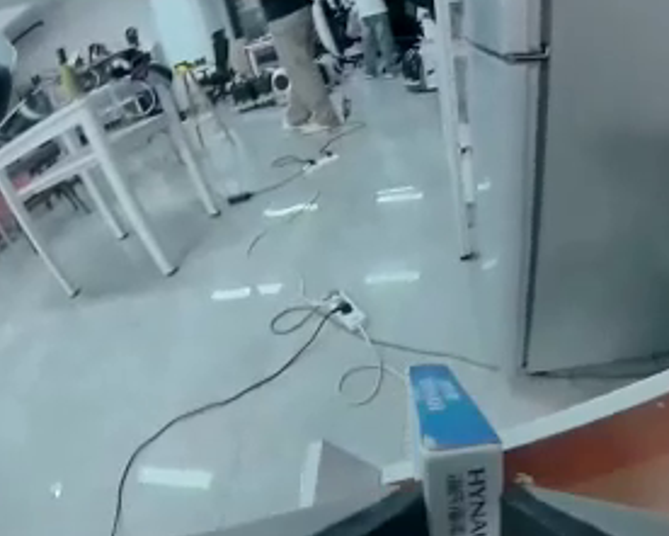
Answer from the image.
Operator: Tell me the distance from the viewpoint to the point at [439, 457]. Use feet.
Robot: 0.3 feet.
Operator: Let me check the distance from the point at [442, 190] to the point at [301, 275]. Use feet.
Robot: 2.5 feet.
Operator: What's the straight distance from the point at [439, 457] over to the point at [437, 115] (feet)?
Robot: 9.6 feet.
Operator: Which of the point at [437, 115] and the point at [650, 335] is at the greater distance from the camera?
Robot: The point at [437, 115].
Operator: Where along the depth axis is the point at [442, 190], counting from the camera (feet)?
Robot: 5.3 feet.
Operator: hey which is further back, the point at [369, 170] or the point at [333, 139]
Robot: The point at [333, 139].
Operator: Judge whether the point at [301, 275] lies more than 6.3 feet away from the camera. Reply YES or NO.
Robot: NO.
